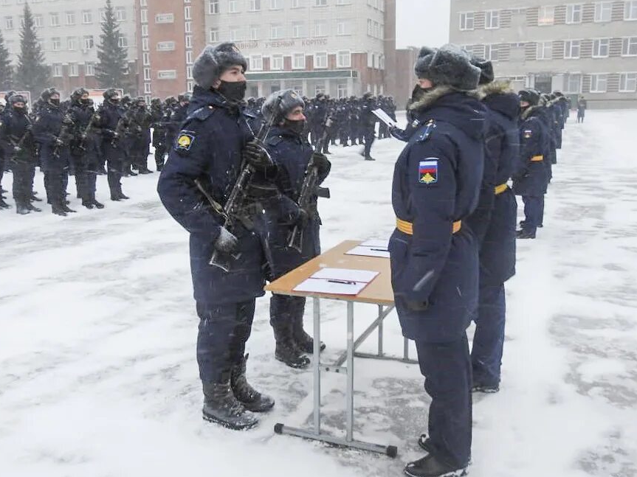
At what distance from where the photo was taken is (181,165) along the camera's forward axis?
307cm

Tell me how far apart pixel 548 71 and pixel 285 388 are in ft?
171

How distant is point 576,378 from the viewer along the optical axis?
4.19 m

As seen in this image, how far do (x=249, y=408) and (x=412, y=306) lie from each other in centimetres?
156

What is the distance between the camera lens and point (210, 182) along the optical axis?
3.26 m

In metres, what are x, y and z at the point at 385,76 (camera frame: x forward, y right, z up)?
(57.15, 6.37, 15.42)

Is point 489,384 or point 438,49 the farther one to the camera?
point 489,384

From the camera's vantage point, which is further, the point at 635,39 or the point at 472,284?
the point at 635,39

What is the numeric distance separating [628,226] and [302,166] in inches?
255

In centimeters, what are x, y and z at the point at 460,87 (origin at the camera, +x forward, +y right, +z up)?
(273, 64, 68)

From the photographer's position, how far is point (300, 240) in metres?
4.27

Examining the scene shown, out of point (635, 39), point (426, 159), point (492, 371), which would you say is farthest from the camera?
point (635, 39)

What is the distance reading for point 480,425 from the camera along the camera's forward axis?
3589mm

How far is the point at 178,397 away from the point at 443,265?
213 cm

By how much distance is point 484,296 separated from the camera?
394 cm

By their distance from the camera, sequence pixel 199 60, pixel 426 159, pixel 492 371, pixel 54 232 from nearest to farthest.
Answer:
1. pixel 426 159
2. pixel 199 60
3. pixel 492 371
4. pixel 54 232

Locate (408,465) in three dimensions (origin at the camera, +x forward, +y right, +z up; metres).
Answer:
(3.09, 0.45, -1.14)

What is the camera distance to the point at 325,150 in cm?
1889

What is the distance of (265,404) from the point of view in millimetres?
3782

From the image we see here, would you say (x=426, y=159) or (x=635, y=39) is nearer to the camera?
(x=426, y=159)

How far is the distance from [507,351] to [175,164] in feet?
9.66

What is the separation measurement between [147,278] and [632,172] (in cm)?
1254

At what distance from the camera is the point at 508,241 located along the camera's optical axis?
12.6ft
